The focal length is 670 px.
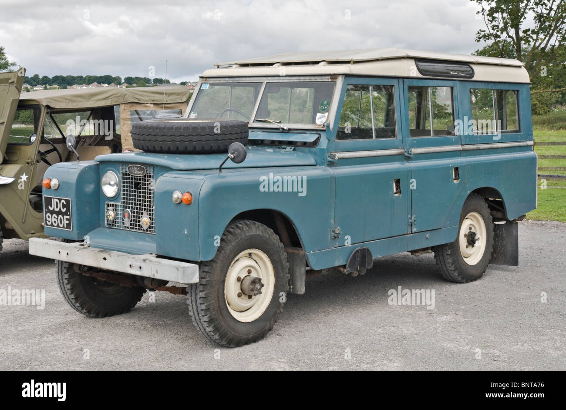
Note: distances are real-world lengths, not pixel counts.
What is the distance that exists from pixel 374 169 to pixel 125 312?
2857 mm

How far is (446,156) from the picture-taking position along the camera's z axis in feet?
24.7

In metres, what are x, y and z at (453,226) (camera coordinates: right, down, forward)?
(1.92, 0.25, 7.60)

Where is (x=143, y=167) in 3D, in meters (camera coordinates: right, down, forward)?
(-1.16, -0.31, 5.59)

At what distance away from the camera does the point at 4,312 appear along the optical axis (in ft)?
22.4

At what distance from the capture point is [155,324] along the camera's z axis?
249 inches

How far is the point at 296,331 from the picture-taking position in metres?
6.06

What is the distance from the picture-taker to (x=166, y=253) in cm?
525

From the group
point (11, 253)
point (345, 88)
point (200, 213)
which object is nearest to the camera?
point (200, 213)

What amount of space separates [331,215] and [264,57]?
2217mm

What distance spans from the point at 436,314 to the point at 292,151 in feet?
7.08

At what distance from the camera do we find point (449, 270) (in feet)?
25.8

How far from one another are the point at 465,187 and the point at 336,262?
2.26 metres

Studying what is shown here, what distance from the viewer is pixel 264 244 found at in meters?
5.60

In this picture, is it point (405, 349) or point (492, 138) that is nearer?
point (405, 349)

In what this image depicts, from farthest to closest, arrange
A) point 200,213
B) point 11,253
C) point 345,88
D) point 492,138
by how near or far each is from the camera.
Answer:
point 11,253 > point 492,138 > point 345,88 > point 200,213

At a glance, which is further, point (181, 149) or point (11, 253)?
point (11, 253)

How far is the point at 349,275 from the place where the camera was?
8.36m

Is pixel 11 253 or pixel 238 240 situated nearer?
pixel 238 240

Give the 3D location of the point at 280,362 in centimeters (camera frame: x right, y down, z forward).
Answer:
(-2, 122, 521)

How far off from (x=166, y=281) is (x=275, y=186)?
1347 mm

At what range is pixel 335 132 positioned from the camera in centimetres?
627
